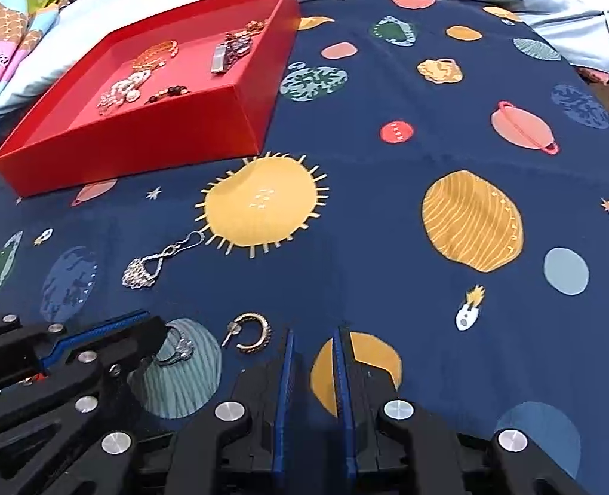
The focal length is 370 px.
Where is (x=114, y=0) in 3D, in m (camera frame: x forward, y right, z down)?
(0.555, -0.389, -0.501)

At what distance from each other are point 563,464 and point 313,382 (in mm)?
105

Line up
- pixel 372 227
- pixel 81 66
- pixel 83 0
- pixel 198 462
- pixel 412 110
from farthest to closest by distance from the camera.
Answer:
pixel 83 0
pixel 81 66
pixel 412 110
pixel 372 227
pixel 198 462

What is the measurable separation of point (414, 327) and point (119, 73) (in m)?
0.43

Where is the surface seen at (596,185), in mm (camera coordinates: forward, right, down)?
(159, 164, -35)

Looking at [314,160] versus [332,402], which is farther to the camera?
[314,160]

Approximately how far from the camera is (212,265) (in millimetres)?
178

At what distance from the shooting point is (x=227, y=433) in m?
0.07

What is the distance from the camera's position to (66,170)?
0.23 m

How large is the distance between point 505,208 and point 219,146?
16.1 cm

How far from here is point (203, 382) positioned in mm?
145

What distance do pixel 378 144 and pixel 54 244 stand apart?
0.734ft

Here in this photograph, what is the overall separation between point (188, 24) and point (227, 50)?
119 millimetres

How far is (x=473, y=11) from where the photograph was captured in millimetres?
308

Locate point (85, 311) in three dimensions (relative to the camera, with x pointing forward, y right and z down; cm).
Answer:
(17.9, -12.2, 3.5)

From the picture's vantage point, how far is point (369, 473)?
0.214ft

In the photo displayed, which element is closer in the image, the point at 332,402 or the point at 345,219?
the point at 332,402

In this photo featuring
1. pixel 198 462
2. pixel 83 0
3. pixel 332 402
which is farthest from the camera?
pixel 83 0

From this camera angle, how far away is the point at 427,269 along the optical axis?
0.502 ft

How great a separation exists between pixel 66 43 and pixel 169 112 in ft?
1.54

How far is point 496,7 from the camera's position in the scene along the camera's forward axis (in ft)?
1.05

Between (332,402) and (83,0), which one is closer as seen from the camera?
(332,402)

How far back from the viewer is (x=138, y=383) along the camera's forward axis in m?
0.15
